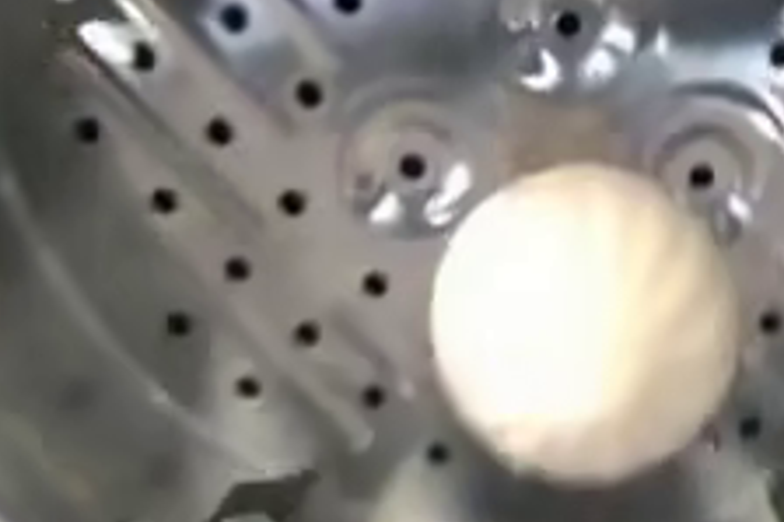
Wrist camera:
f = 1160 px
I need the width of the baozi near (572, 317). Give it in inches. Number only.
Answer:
3.0
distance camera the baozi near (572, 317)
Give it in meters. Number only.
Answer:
0.269
